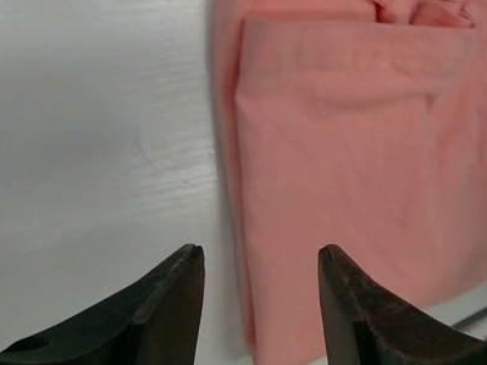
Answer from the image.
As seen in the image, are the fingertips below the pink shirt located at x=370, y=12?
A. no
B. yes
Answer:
B.
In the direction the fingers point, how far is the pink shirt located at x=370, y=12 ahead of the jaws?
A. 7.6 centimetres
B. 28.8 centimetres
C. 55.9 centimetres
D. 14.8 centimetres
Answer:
D.
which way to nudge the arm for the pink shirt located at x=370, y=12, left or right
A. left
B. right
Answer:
B.
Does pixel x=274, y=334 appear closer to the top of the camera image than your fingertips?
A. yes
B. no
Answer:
B.
